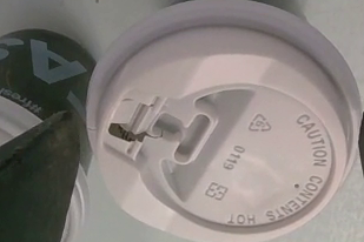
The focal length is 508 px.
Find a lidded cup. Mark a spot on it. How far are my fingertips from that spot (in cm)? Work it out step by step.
Where the fingertips would meet: pixel (218, 121), depth: about 14.9 cm
Lidded cup: pixel (240, 171), depth: about 16.3 cm
Ahead = object depth - fingertip depth = 16.3 - 14.9 = 1.4 cm
Right of the fingertips: about 0.7 cm
Down from the fingertips: about 1.7 cm
Total distance = sqrt(ahead^2 + right^2 + down^2) = sqrt(1.4^2 + 0.7^2 + 1.7^2) = 2.3 cm
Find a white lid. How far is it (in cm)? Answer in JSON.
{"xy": [229, 130], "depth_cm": 15.6}
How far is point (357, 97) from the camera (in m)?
0.158
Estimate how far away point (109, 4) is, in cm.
24.8
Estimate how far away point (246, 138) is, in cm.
15.7
